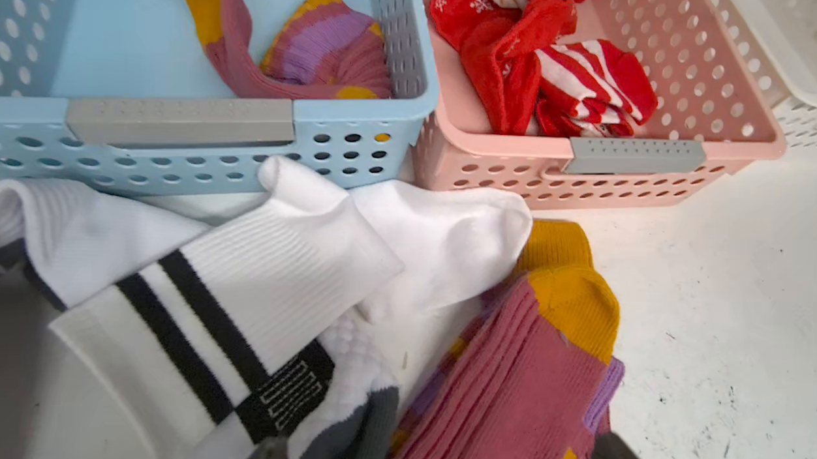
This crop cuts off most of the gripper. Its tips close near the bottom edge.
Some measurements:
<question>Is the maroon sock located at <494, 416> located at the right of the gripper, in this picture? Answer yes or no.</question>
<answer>yes</answer>
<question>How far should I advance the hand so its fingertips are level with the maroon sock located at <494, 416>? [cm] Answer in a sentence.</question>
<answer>The gripper's remaining advance to be level with the maroon sock located at <494, 416> is 7.9 centimeters.</answer>
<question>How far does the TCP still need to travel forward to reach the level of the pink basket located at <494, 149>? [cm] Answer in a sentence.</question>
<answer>The gripper's remaining advance to be level with the pink basket located at <494, 149> is 12.6 centimeters.</answer>
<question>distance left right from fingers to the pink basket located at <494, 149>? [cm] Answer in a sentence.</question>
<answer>To line the gripper up with the pink basket located at <494, 149>, it needs to move 2.7 centimeters to the right.</answer>
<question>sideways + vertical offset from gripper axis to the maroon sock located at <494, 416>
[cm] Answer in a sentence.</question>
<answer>The alignment correction needed for the maroon sock located at <494, 416> in the tool frame is 2.8 centimeters to the right and 8.8 centimeters down.</answer>
